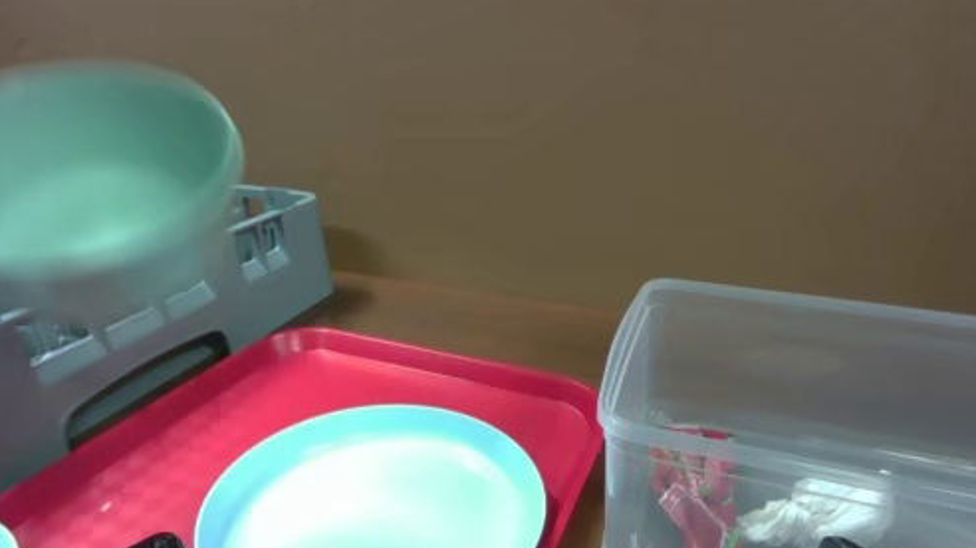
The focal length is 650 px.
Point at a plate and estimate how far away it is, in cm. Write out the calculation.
Pixel: (371, 519)
Endpoints: (197, 529), (542, 529)
Size in the image = 542 - 197 = 345 px
Real size ≈ 17.8 cm
Depth = focal length × real size / size in the image = 650 × 17.8 / 345 = 33.5 cm
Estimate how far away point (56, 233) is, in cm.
24.9
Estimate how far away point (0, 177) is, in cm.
24.6
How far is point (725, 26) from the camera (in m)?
0.500
